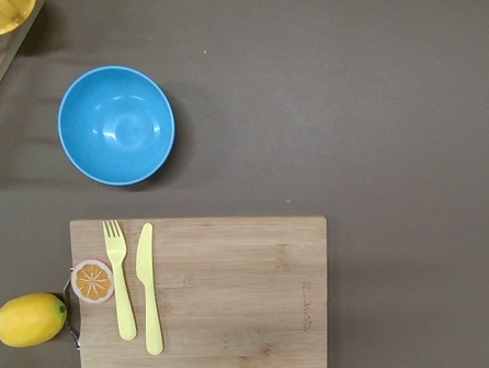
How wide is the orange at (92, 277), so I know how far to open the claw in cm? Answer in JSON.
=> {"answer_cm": 5.5}
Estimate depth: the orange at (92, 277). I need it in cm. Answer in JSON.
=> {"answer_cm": 54.9}
